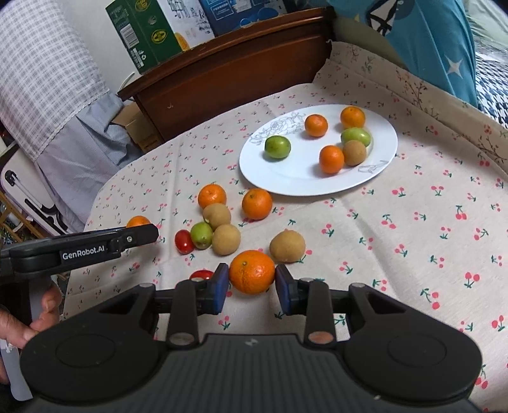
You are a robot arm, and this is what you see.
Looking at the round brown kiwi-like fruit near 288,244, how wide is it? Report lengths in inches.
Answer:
Roughly 1.1 in.
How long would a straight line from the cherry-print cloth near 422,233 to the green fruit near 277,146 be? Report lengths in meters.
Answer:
Roughly 0.186 m.
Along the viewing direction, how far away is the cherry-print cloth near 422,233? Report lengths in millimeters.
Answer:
Roughly 159 mm.
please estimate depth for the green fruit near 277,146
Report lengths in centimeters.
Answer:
Roughly 27.4 cm.
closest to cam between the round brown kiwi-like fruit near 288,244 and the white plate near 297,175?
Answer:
The round brown kiwi-like fruit.
